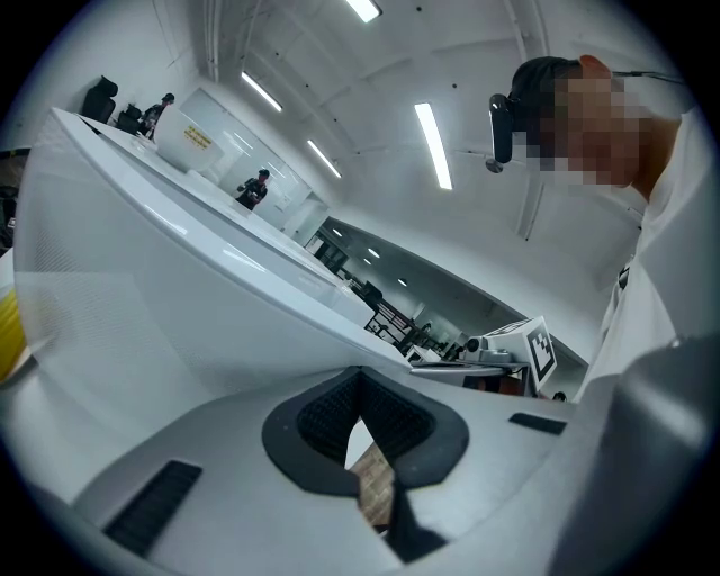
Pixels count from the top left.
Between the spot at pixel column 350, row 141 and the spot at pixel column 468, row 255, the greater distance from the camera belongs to the spot at pixel column 350, row 141.
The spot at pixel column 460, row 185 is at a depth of 2.63 metres.
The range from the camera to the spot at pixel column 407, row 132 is 2.43 metres.
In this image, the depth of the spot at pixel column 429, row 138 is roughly 1.50 metres.
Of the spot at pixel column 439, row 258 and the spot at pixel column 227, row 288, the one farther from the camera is the spot at pixel column 439, row 258.
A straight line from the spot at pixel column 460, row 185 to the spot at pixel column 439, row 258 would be 1.47 metres long.
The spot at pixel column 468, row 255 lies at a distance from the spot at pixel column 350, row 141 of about 3.93 metres.
